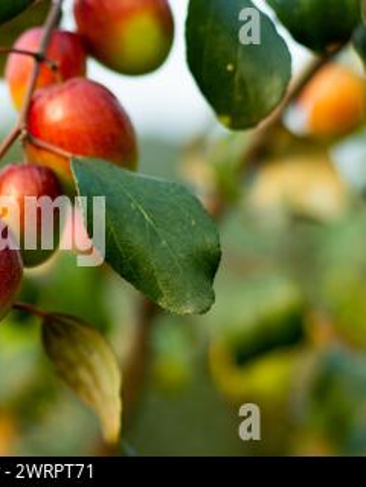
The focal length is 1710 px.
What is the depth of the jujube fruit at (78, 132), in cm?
44.8
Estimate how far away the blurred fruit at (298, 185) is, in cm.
72.1
